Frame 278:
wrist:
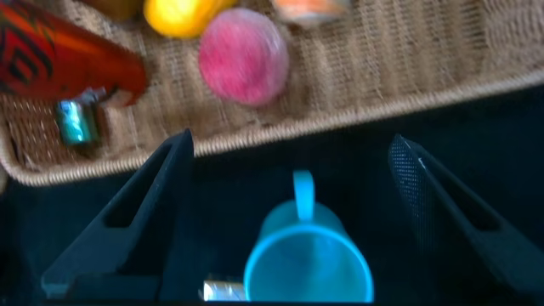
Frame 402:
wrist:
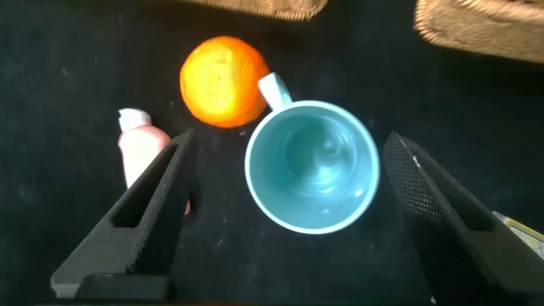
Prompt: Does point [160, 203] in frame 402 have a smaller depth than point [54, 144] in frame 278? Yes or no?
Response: yes

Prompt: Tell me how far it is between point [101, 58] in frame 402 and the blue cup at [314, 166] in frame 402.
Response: 25.3 centimeters

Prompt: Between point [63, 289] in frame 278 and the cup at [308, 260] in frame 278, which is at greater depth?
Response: the cup at [308, 260] in frame 278

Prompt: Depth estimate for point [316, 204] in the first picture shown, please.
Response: 22.9 centimeters

